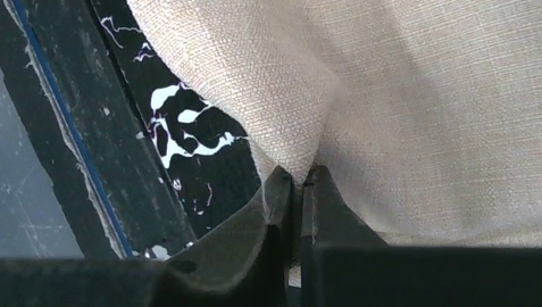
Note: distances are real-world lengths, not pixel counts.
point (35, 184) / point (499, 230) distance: 32.9 centimetres
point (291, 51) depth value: 15.8 centimetres
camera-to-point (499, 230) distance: 15.5 centimetres
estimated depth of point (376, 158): 16.8 centimetres
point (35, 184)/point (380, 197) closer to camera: point (380, 197)
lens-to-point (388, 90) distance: 16.2 centimetres
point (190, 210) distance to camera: 27.1 centimetres
